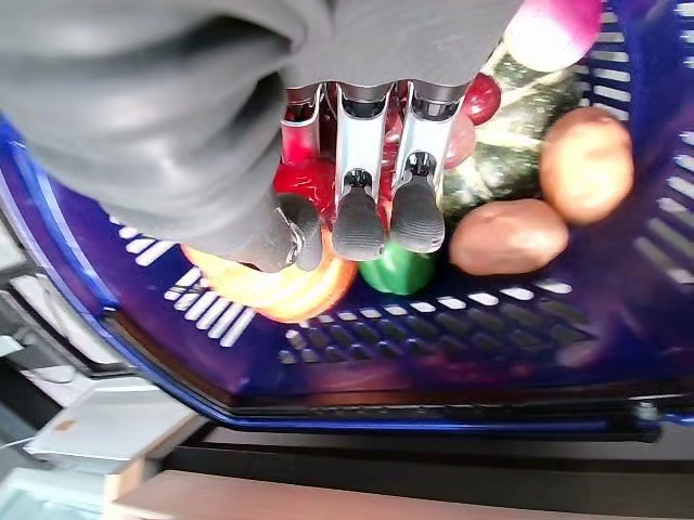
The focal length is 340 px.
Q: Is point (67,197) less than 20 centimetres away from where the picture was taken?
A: no
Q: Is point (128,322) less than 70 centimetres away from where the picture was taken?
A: yes
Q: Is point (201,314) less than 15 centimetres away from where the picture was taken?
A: no
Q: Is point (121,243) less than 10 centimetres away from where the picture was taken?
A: no
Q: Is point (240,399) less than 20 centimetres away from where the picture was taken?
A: no
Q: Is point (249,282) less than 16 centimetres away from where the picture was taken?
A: no
